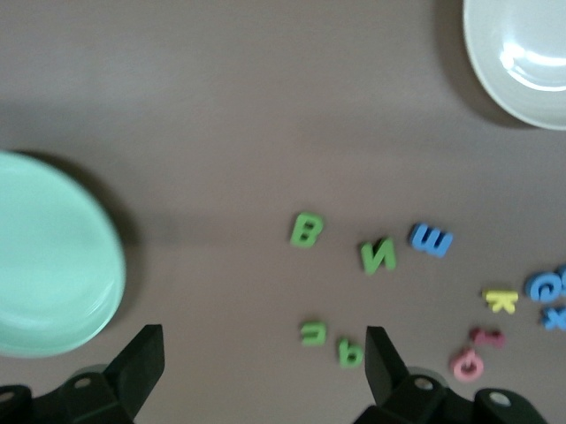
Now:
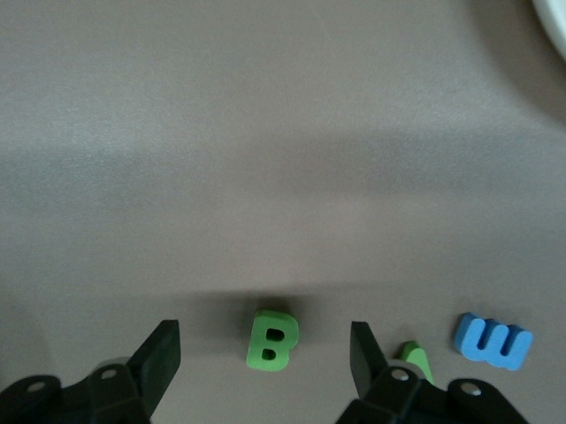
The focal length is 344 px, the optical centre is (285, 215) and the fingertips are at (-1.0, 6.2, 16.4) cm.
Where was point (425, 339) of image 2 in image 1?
[393, 236]
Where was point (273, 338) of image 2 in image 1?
[307, 228]
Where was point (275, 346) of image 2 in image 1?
[308, 232]
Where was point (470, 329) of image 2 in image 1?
[418, 230]
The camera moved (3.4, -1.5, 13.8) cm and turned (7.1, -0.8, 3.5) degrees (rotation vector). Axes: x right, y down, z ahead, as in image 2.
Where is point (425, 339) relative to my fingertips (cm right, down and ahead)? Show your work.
In image 1: (393, 236)
Lens distortion: small
Without the rotation = (393, 236) rotated by (-7.1, 0.8, -3.5) degrees = (402, 273)
Shift in y = 273 - 339 = -66 px
Pixels from centre = 273 - 215 = 58 px
Depth = (focal length · move down - pixels from centre · move ahead) / shift = (344 · (-1.5) - 58 · 13.8) / (-66) = (-516 - 800.4) / (-66) = -1316.4 / (-66) = 19.9 cm
Right of the camera = (x - centre x) · depth / focal length = (425 - 285) · 19.9 / 344 = 8.1 cm
Down from the camera = (y - centre y) · depth / focal length = (339 - 215) · 19.9 / 344 = 7.2 cm
From the fingertips = (right, down, depth) - fingertips = (8.1, 7.2, 19.9) - (-1.0, 6.2, 16.4) = (9.1, 1.0, 3.5) cm
Between the fingers? no
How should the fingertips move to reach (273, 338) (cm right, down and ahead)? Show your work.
In image 1: (307, 228)
Lens distortion: small
Without the rotation = (307, 228) rotated by (-7.1, 0.8, -3.5) degrees = (314, 270)
Shift in y = 270 - 338 = -68 px
Pixels from centre = 270 - 215 = 55 px
Depth = (focal length · move down - pixels from centre · move ahead) / shift = (344 · (-1.5) - 55 · 13.8) / (-68) = (-516 - 759) / (-68) = -1275 / (-68) = 18.8 cm
Right of the camera = (x - centre x) · depth / focal length = (273 - 285) · 18.8 / 344 = -0.7 cm
Down from the camera = (y - centre y) · depth / focal length = (338 - 215) · 18.8 / 344 = 6.7 cm
From the fingertips = (right, down, depth) - fingertips = (-0.7, 6.7, 18.8) - (-1.0, 6.2, 16.4) = (0.3, 0.5, 2.4) cm
Between the fingers? no
